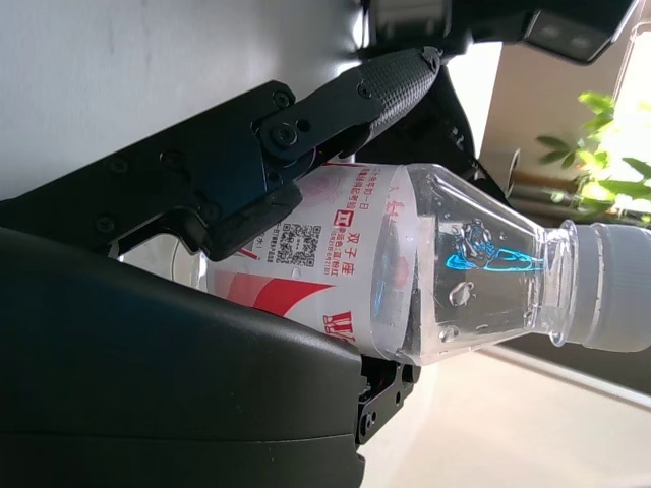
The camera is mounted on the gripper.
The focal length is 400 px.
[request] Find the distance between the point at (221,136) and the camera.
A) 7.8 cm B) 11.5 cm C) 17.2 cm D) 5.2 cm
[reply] A
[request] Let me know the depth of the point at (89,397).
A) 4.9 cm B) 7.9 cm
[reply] A
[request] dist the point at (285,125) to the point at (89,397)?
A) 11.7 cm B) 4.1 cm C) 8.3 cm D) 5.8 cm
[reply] D
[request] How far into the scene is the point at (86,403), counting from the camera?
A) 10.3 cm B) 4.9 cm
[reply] B
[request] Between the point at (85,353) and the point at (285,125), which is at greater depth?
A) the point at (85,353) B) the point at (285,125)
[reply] B
